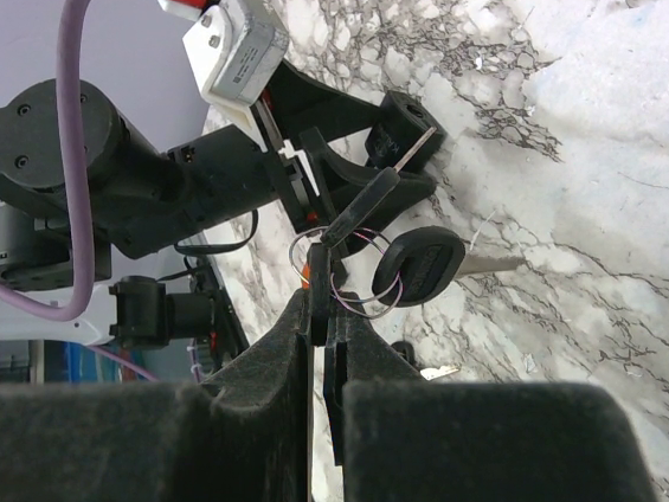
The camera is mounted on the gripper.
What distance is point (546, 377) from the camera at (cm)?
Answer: 25.6 cm.
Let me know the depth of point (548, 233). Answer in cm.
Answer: 25.7 cm.
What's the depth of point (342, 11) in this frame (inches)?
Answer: 16.9 in.
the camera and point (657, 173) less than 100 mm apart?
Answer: No.
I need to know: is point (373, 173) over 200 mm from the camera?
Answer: Yes.
